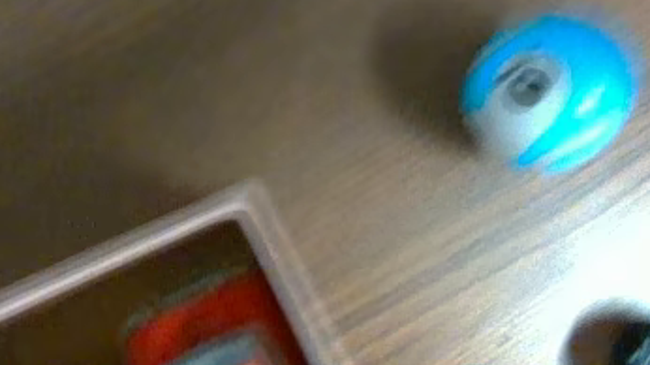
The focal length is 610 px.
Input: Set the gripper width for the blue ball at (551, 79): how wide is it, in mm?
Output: About 57 mm
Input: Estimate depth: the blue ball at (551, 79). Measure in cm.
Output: About 21.0 cm
